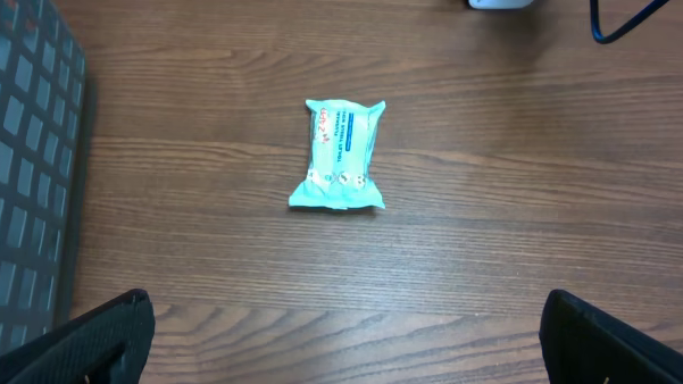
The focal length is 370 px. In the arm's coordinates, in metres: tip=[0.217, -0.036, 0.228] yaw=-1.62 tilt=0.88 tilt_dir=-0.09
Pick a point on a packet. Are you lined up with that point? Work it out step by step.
Packet: at (338, 186)
Spot straight below the gripper: (321, 335)
Offset right in the picture ≈ 0.011 m
Offset up in the picture ≈ 0.126 m
Picture right, in the arm's axes = (cos(yaw), sin(yaw)) = (cos(-1.62), sin(-1.62)) = (-0.049, -0.999)
Picture up, in the arm's axes = (-sin(yaw), cos(yaw)) = (0.999, -0.049)
Move = offset right × picture right + offset up × picture up = 0.011 × (-0.049, -0.999) + 0.126 × (0.999, -0.049) = (0.125, -0.017) m
New position = tip + move = (0.217, -0.036) + (0.125, -0.017) = (0.342, -0.053) m
Distance to move = √(0.125² + (-0.017)²) = 0.126 m
Lined up (within 0.02 m)? 0.126 ≥ 0.02, so no
